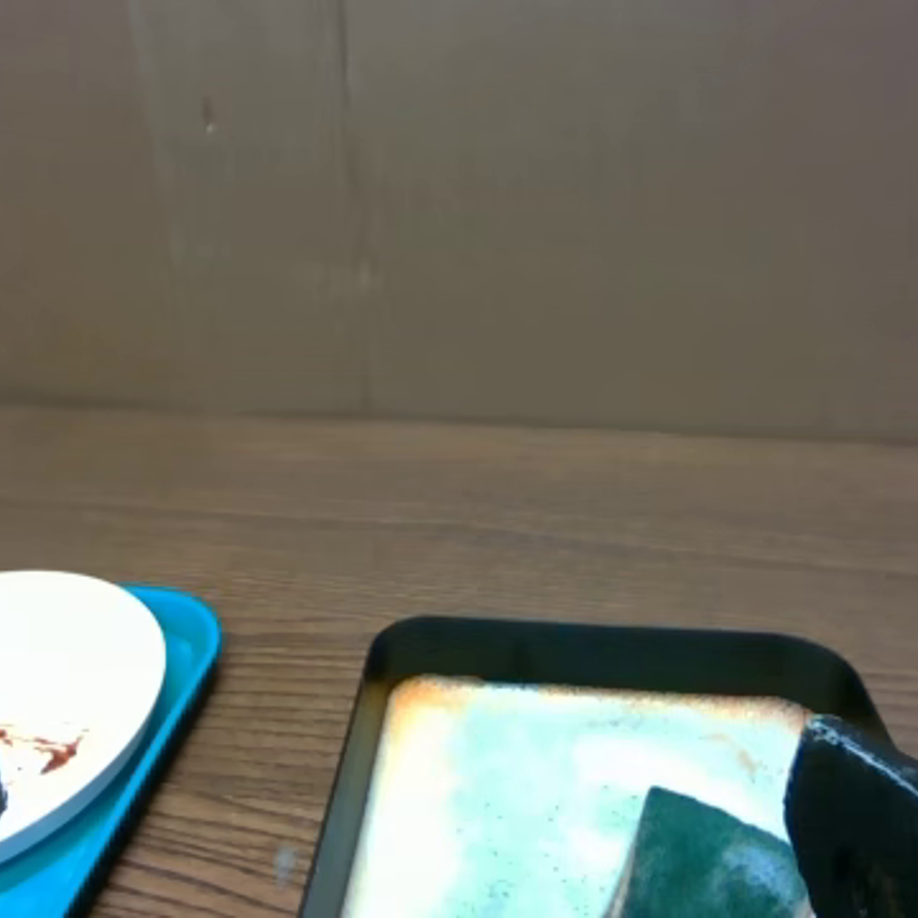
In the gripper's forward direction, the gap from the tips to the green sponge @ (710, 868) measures 4.1 inches.
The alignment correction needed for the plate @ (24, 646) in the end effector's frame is 7.3 inches to the left and 7.4 inches down.
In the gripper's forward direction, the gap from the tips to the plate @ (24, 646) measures 10.4 inches.
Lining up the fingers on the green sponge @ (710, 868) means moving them 3.8 inches to the right and 5.7 inches down.
